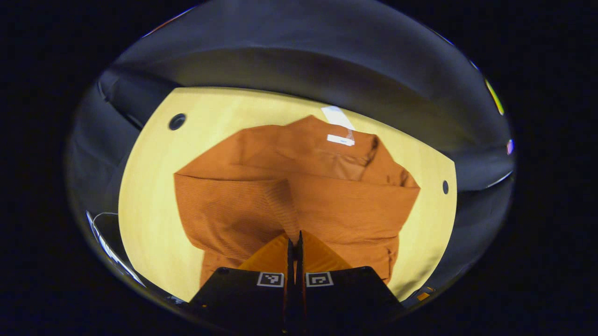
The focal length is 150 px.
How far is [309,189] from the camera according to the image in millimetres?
197

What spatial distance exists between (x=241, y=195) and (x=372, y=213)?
189 mm

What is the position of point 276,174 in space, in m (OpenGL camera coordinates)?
(-0.029, -0.004, -0.202)

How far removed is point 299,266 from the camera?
8.0cm

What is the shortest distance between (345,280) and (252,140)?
22.1cm

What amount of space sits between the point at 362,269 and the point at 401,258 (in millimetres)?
264

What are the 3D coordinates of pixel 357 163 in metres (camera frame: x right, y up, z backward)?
(0.095, 0.016, -0.225)

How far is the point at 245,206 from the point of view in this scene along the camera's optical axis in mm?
180

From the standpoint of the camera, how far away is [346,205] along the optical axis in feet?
0.643

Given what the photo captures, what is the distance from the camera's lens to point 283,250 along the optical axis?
0.104m

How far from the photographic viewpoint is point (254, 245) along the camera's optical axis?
0.162 meters

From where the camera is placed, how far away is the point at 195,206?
0.176 m

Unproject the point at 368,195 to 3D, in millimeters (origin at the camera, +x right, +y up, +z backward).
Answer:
(106, -40, -204)

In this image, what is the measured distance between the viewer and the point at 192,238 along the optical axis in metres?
0.160

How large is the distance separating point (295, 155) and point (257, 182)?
2.75 inches

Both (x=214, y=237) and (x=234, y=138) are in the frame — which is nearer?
(x=214, y=237)

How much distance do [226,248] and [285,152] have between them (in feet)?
0.576

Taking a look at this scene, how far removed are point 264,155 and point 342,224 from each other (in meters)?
0.156

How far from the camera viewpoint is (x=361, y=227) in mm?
190
